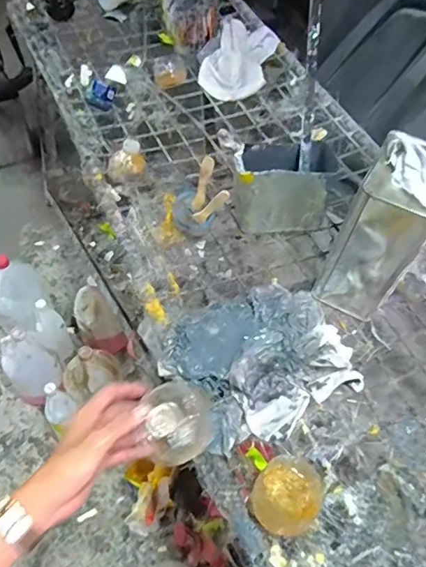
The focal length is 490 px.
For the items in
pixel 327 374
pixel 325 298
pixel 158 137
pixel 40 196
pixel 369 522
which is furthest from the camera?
pixel 40 196

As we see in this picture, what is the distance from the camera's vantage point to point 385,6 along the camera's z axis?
1629 millimetres

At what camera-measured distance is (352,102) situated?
1.789 meters

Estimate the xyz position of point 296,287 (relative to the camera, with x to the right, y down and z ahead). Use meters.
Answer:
(0.141, 0.007, 0.834)

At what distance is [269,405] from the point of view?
70.4cm

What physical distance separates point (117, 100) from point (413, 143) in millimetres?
717

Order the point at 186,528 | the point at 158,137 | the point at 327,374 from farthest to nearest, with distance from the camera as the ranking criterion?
the point at 186,528
the point at 158,137
the point at 327,374

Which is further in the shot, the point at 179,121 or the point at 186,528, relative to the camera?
the point at 186,528

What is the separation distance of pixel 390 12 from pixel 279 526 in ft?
5.434

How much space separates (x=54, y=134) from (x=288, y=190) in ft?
3.787

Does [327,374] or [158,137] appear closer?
[327,374]

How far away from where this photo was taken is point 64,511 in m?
0.462

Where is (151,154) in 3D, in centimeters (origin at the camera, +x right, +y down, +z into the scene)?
(-12.9, -27.1, 102.3)

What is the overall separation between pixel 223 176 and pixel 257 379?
19.69 inches

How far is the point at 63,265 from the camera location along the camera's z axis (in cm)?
174.6

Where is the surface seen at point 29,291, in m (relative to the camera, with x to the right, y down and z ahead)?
(-0.536, 0.024, 1.428)

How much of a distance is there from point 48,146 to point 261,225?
114.6cm

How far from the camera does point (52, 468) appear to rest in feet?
1.517

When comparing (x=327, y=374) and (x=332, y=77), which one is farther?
(x=332, y=77)

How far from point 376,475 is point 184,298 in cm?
38.2

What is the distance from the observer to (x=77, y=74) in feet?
3.867

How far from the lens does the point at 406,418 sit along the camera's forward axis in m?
0.719

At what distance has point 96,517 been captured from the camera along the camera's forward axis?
49.59 inches
